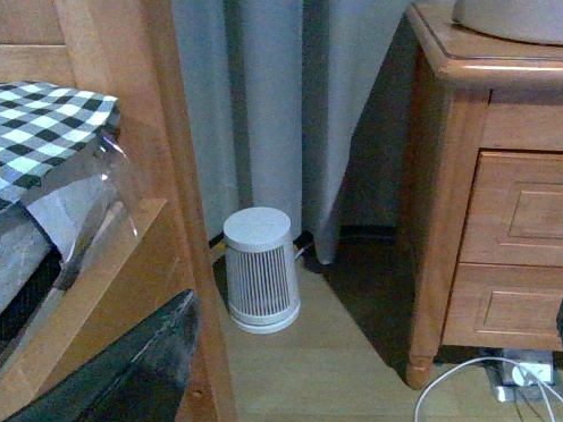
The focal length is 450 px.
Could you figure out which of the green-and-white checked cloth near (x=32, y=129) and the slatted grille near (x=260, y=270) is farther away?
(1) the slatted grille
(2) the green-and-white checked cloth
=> 1
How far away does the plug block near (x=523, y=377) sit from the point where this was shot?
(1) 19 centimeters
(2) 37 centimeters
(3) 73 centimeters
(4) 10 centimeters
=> 3
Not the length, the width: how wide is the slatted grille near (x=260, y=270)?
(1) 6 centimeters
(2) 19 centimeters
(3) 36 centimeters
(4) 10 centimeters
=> 4
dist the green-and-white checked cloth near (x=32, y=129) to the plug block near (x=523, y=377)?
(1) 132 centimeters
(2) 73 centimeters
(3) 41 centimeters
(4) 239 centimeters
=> 2
